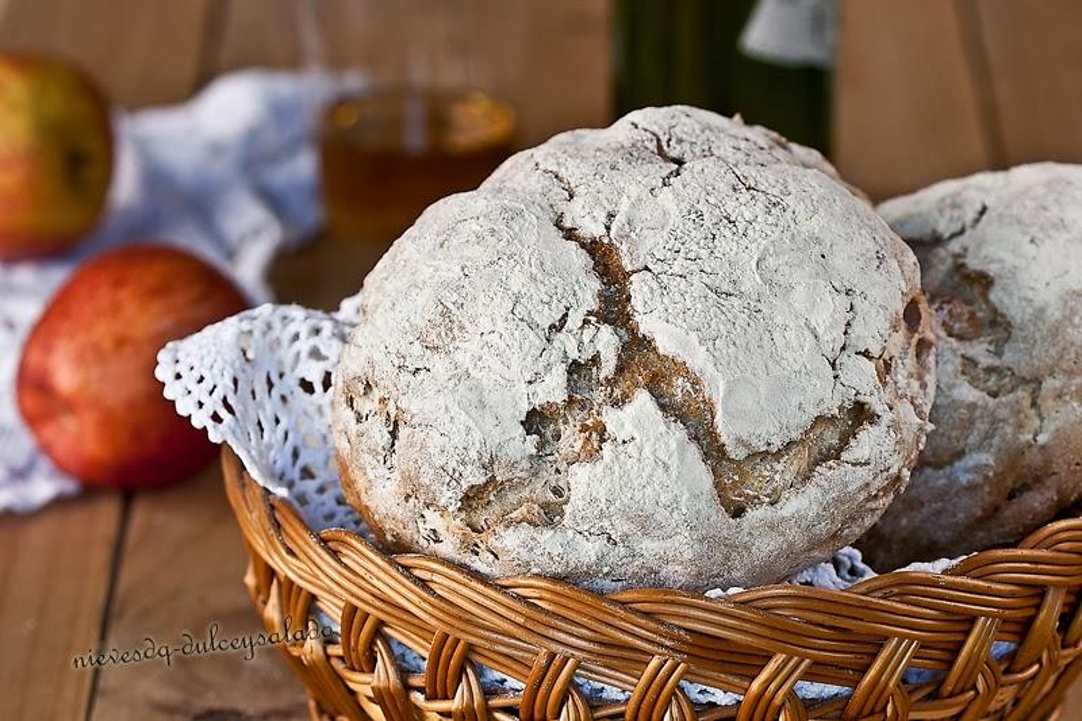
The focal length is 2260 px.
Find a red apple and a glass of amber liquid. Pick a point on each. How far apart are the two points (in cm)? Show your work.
Red apple: at (116, 367), depth ≈ 74.2 cm
Glass of amber liquid: at (405, 154), depth ≈ 89.5 cm
Difference in the image plane ≈ 12.0 cm
Depth difference = 89.5 - 74.2 = 15.3 cm
Straight-line distance = sqrt(difference in the image plane^2 + depth difference^2) = sqrt(12.0^2 + 15.3^2) = 19.4 cm
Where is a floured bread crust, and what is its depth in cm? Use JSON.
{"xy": [639, 363], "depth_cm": 56.2}
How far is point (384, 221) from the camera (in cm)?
91.1
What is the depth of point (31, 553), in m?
0.728
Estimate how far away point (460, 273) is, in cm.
57.2
